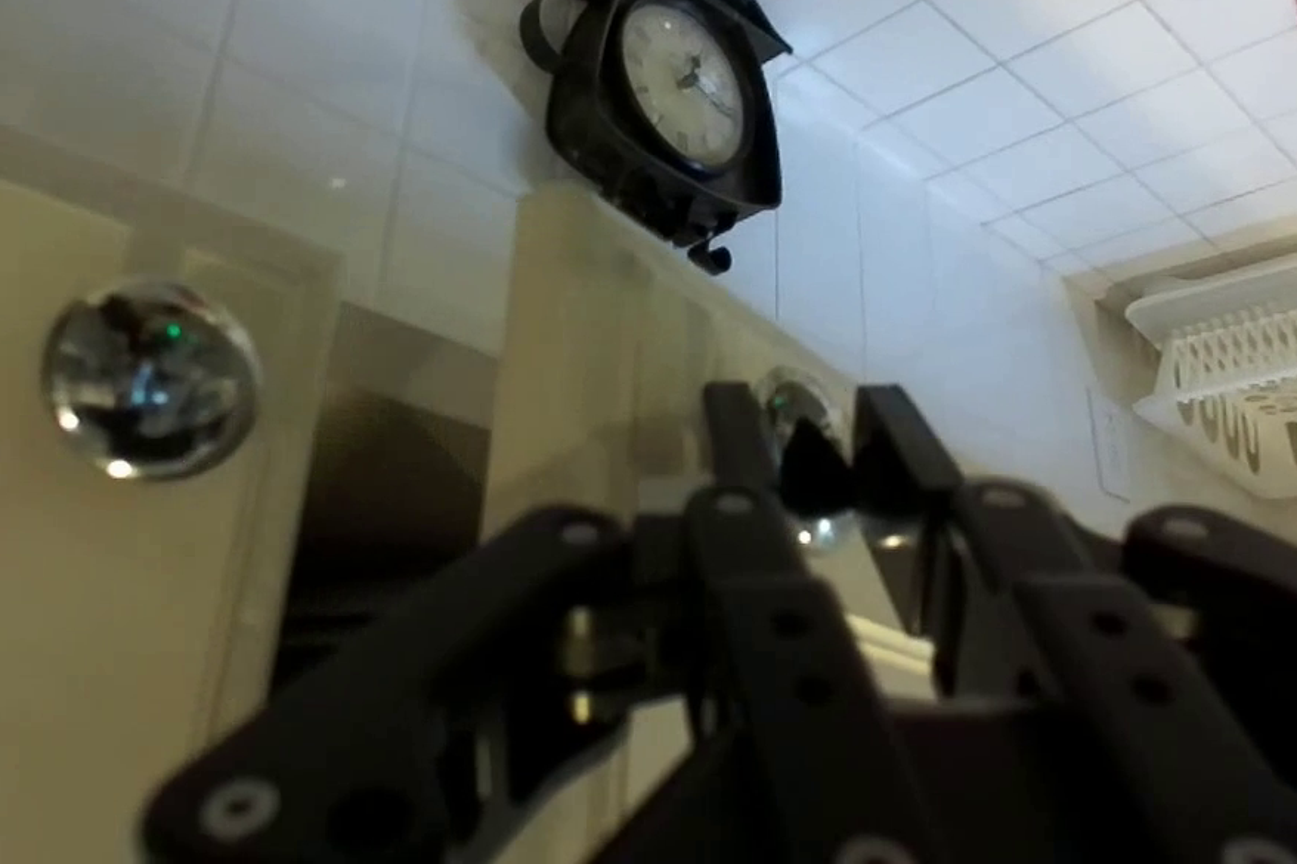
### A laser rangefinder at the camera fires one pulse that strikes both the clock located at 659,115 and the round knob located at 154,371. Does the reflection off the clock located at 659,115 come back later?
yes

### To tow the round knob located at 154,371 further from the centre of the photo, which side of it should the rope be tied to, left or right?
left

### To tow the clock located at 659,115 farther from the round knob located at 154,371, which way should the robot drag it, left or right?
right

